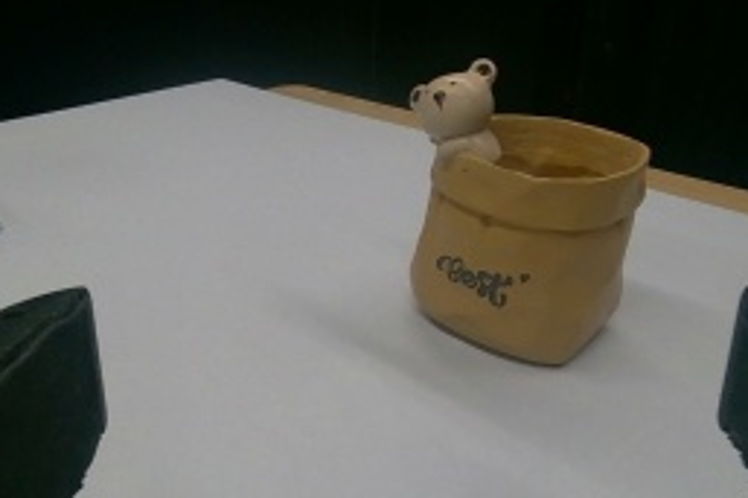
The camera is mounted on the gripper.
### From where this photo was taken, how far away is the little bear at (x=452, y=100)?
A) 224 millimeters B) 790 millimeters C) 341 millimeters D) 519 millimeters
A) 224 millimeters

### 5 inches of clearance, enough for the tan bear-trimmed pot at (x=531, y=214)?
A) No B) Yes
B) Yes

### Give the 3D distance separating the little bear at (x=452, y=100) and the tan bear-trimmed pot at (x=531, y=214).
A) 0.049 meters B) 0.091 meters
A) 0.049 meters

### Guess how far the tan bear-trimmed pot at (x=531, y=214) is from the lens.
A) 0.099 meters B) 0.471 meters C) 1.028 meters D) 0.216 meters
D) 0.216 meters

